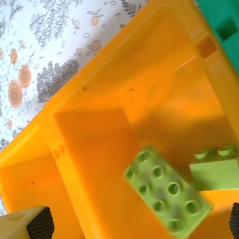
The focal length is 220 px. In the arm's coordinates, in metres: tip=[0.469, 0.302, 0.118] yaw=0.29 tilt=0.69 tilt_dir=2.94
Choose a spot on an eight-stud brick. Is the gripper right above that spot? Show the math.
Eight-stud brick: at (167, 193)
Where the gripper would land: (196, 174)
Error right in the picture ≈ -0.016 m
Error up in the picture ≈ -0.014 m
Picture right, in the arm's axes = (cos(yaw), sin(yaw)) = (cos(0.29), sin(0.29)) = (0.958, 0.286)
Picture up, in the arm's axes = (-sin(yaw), cos(yaw)) = (-0.286, 0.958)
Move = error right * picture right + error up * picture up = -0.016 * (0.958, 0.286) + (-0.014) * (-0.286, 0.958) = (-0.011, -0.018) m
Target = tip + move = (0.469, 0.302) + (-0.011, -0.018) = (0.458, 0.284) m
Distance to move = sqrt((-0.011)^2 + (-0.018)^2) = 0.021 m
Lined up (within 0.02 m)? 0.021 >= 0.02, so no
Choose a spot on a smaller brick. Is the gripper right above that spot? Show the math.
Smaller brick: at (219, 166)
Where the gripper would land: (196, 174)
Error right in the picture ≈ 0.015 m
Error up in the picture ≈ 0.007 m
Picture right, in the arm's axes = (cos(yaw), sin(yaw)) = (cos(0.29), sin(0.29)) = (0.958, 0.286)
Picture up, in the arm's axes = (-sin(yaw), cos(yaw)) = (-0.286, 0.958)
Move = error right * picture right + error up * picture up = 0.015 * (0.958, 0.286) + 0.007 * (-0.286, 0.958) = (0.012, 0.011) m
Target = tip + move = (0.469, 0.302) + (0.012, 0.011) = (0.481, 0.313) m
Distance to move = sqrt(0.012^2 + 0.011^2) = 0.016 m
Lined up (within 0.02 m)? 0.016 < 0.02, so yes
